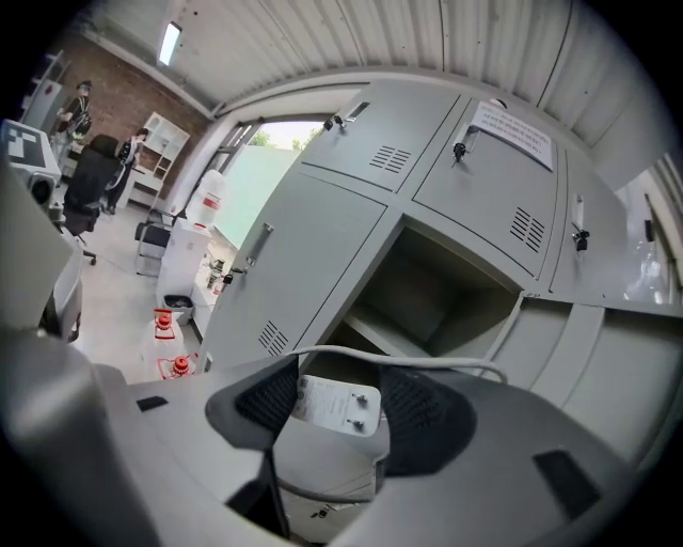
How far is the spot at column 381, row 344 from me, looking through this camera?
0.291 metres
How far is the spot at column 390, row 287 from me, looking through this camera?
0.632 metres
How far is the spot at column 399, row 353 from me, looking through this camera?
0.279 metres
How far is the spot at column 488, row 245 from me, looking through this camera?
0.203 metres
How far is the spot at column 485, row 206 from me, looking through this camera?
0.208 metres
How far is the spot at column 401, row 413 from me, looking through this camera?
0.067 metres
